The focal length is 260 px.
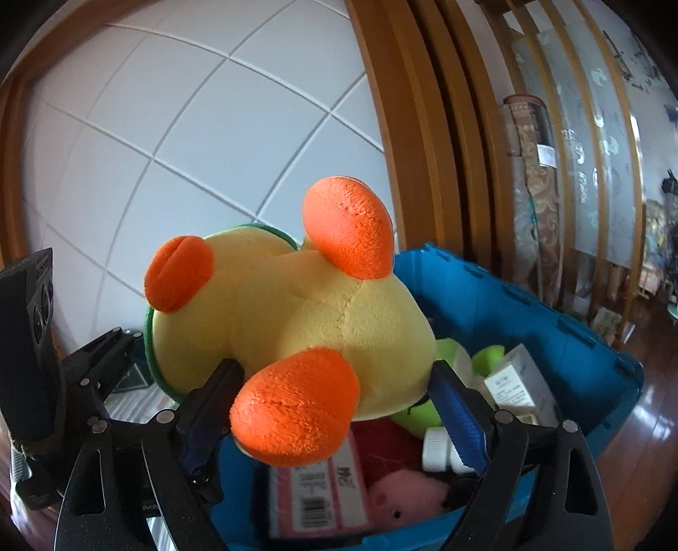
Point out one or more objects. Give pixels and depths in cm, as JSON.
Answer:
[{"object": "plush duck", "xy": [297, 322], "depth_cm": 10.2}, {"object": "open bin", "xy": [530, 322], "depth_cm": 27.1}]

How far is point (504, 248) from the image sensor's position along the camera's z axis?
0.85 metres

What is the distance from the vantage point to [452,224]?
0.76m

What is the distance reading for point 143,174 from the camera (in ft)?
2.04

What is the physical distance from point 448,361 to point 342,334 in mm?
212

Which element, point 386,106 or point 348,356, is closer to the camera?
point 348,356

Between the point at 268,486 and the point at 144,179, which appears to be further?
the point at 144,179

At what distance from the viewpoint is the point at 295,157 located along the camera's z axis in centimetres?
73.3

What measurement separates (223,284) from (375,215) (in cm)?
7.7

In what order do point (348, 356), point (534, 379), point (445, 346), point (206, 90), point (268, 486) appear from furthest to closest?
point (206, 90) > point (445, 346) > point (534, 379) > point (268, 486) > point (348, 356)

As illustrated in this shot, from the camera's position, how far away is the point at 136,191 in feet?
2.07

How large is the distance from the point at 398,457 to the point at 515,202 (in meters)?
1.02

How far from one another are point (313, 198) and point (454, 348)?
256mm

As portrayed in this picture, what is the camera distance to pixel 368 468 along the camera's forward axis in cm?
21.8

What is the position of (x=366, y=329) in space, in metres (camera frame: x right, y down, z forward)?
(0.013, 0.016, 0.100)

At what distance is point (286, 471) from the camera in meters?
0.20

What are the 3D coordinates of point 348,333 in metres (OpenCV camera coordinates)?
(0.006, 0.017, 0.099)

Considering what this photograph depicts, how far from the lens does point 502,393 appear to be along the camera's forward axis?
0.21 meters
